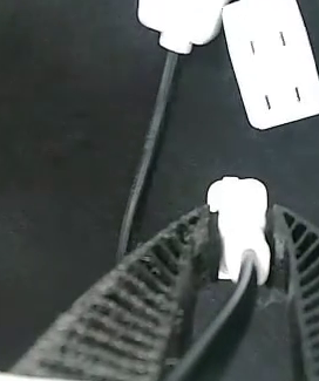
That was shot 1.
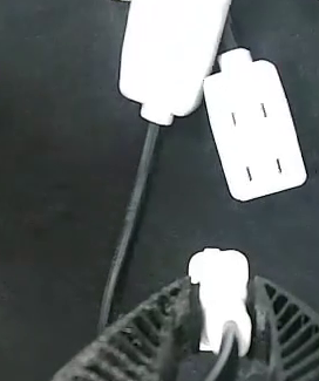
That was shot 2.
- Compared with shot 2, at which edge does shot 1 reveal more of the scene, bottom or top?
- bottom
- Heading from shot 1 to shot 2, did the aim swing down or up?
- up
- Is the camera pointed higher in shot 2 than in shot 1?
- yes
